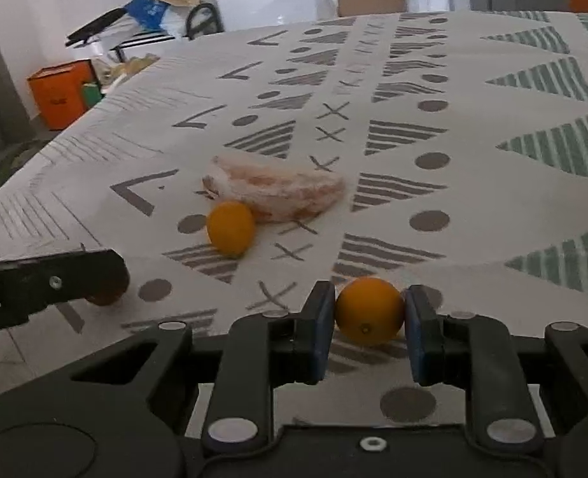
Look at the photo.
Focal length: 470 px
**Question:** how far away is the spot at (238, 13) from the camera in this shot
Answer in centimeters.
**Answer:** 176.2 centimeters

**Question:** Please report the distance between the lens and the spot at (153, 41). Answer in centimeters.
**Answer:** 170.5 centimeters

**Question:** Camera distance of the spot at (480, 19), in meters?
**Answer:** 0.387 meters

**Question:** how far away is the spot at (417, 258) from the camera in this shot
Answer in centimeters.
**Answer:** 20.1 centimeters

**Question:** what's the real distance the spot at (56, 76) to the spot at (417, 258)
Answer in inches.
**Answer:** 97.3 inches

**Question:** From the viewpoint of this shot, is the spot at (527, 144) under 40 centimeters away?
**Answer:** Yes

